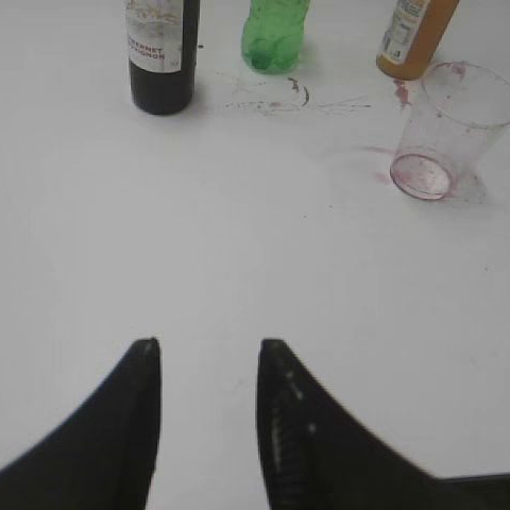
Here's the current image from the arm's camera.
[request] Point to the cup. Don't guess: give "NOT_FOUND" if it isn't shown.
[reply] <452, 130>
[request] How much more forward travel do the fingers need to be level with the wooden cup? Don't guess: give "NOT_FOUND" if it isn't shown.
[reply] NOT_FOUND
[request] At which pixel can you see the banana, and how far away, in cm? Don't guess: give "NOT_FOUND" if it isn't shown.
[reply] NOT_FOUND
